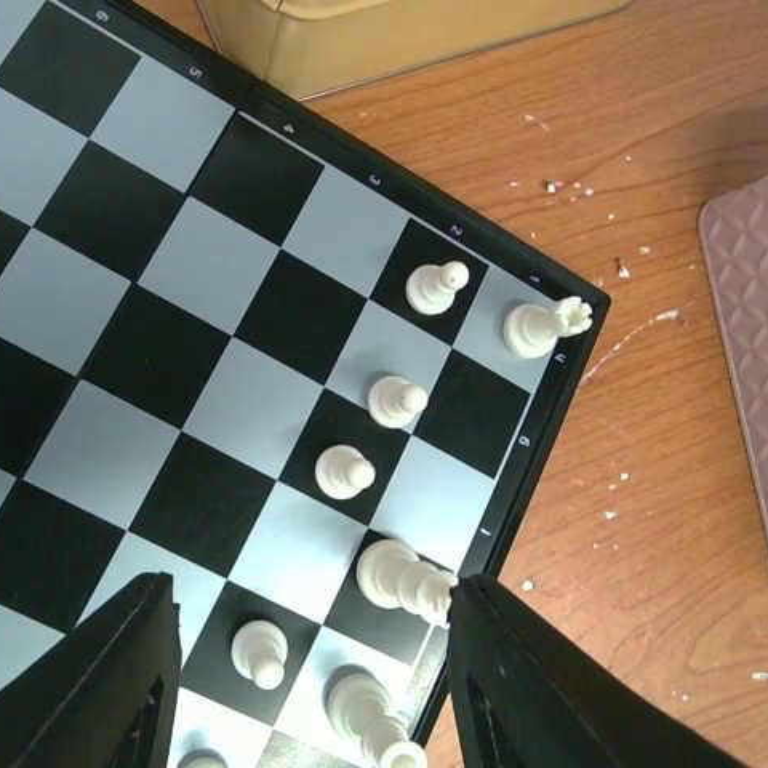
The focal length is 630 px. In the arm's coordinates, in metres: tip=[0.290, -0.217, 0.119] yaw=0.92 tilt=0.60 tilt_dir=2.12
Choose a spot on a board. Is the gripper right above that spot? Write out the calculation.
Board: at (104, 276)
Spot straight below the gripper: (242, 543)
Offset right in the image: about -0.041 m
Offset up in the image: about 0.077 m
Image right, in the arm's axes = (cos(yaw), sin(yaw)) = (cos(0.92), sin(0.92)) = (0.606, 0.796)
Image up, in the arm's axes = (-sin(yaw), cos(yaw)) = (-0.796, 0.606)
Move = offset right * image right + offset up * image up = -0.041 * (0.606, 0.796) + 0.077 * (-0.796, 0.606) = (-0.086, 0.014) m
Target = tip + move = (0.290, -0.217) + (-0.086, 0.014) = (0.204, -0.203) m
Distance to move = sqrt((-0.086)^2 + 0.014^2) = 0.087 m
Lined up (within 0.02 m)? 0.087 >= 0.02, so no
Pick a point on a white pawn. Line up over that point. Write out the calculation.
White pawn: at (431, 288)
Spot straight below the gripper: (242, 543)
Offset right in the image: about 0.056 m
Offset up in the image: about 0.075 m
Image right, in the arm's axes = (cos(yaw), sin(yaw)) = (cos(0.92), sin(0.92)) = (0.606, 0.796)
Image up, in the arm's axes = (-sin(yaw), cos(yaw)) = (-0.796, 0.606)
Move = offset right * image right + offset up * image up = 0.056 * (0.606, 0.796) + 0.075 * (-0.796, 0.606) = (-0.026, 0.090) m
Target = tip + move = (0.290, -0.217) + (-0.026, 0.090) = (0.264, -0.127) m
Distance to move = sqrt((-0.026)^2 + 0.090^2) = 0.094 m
Lined up before the move (within 0.02 m)? 0.094 >= 0.02, so no
